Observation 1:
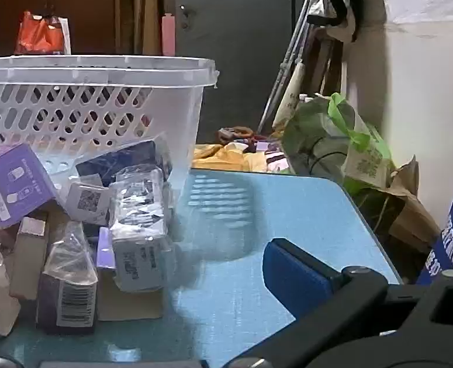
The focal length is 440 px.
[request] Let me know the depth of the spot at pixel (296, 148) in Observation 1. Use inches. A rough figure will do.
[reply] The depth is 42 inches.
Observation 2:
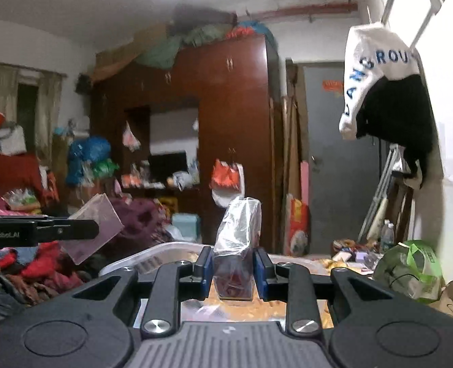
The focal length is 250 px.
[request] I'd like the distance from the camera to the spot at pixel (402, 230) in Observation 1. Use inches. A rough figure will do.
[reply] 30 inches, roughly.
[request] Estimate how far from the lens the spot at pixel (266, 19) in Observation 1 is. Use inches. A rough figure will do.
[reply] Its depth is about 103 inches.
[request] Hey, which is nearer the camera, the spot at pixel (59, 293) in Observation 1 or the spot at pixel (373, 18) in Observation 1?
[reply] The closer one is the spot at pixel (59, 293) in Observation 1.
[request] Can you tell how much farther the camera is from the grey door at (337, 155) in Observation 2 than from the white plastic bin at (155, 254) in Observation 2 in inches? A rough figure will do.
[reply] About 76 inches.
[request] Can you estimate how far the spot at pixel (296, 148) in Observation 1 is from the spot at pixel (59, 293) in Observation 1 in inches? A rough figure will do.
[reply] Approximately 36 inches.
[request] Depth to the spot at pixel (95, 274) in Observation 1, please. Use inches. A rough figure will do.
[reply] Close to 8 inches.
